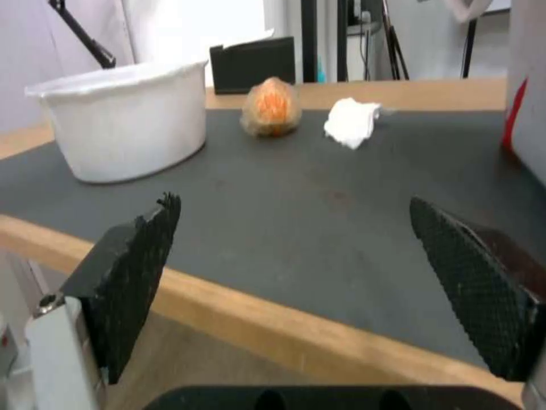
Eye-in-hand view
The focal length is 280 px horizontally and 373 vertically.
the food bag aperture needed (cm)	8.6
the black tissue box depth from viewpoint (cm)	69.0
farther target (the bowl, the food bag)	food bag
